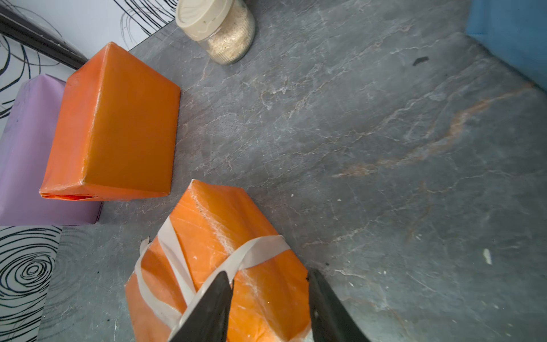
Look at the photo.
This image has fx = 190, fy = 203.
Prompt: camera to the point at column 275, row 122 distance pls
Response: 23 centimeters.

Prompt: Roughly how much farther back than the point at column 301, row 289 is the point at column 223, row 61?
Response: 13 centimeters.

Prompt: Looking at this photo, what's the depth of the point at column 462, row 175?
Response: 14 centimeters.

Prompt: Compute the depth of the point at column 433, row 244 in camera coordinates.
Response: 14 centimeters.

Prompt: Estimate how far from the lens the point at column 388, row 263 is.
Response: 15 centimeters.

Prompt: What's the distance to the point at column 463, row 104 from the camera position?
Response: 15 centimeters.

